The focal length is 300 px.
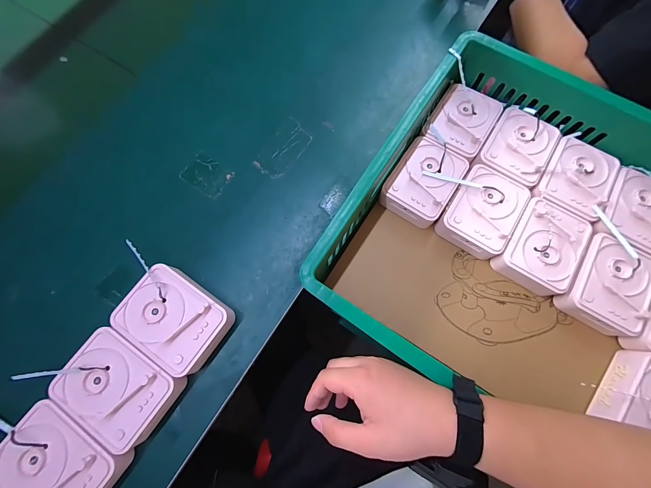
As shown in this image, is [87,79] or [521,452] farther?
[87,79]

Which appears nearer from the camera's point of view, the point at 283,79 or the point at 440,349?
the point at 440,349

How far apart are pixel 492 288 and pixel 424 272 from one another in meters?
0.10

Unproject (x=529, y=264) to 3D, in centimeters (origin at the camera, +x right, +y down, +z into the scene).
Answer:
(29.3, 3.0, 42.8)

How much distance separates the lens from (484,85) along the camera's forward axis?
0.50m

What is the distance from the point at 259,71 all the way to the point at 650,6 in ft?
1.87

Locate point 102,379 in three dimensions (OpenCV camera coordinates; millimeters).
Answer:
(-264, 161, 353)

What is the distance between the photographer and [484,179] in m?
0.46

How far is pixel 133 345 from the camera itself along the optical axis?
14.39 inches

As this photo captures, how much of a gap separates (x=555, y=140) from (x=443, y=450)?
49.0cm

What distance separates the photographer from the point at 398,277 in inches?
18.41

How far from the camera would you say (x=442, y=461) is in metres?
0.28

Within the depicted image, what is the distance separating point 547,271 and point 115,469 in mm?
606

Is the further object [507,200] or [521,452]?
[507,200]

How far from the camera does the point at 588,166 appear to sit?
1.530 feet

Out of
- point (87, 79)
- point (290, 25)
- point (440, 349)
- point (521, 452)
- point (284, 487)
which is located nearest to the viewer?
point (521, 452)

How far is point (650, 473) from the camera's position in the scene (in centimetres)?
24.5

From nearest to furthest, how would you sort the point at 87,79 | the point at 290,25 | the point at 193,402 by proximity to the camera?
the point at 193,402 → the point at 290,25 → the point at 87,79

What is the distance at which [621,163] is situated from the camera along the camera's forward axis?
469 mm

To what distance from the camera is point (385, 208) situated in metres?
0.49

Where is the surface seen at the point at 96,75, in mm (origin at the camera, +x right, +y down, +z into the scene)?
(-463, -341, 604)

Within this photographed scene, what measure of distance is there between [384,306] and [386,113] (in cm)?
32.9

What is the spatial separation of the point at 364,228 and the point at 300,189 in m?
0.12
